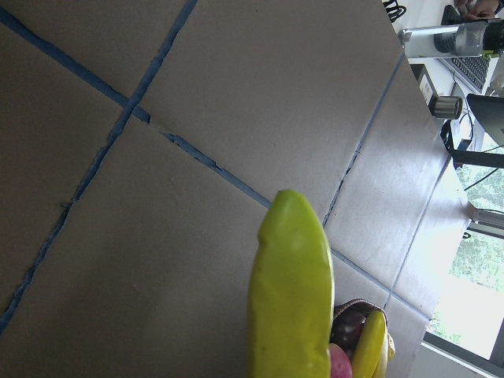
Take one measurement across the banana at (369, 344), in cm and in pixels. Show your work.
Physical size ~ 4.2 cm
Edge pixels: (358, 341), (381, 349)
Size in pixels = sqrt((381 - 358)**2 + (349 - 341)**2) = 24 px
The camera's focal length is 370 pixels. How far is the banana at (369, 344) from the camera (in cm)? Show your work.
Depth = focal length * physical size / size in pixels = 370 * 4.2 / 24 = 64.8 cm
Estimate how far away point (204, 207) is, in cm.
44.6
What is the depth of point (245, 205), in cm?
49.5
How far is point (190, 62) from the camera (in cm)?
39.2
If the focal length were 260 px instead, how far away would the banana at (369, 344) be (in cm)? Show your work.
Depth = focal length * physical size / size in pixels = 260 * 4.2 / 24 = 45.5 cm
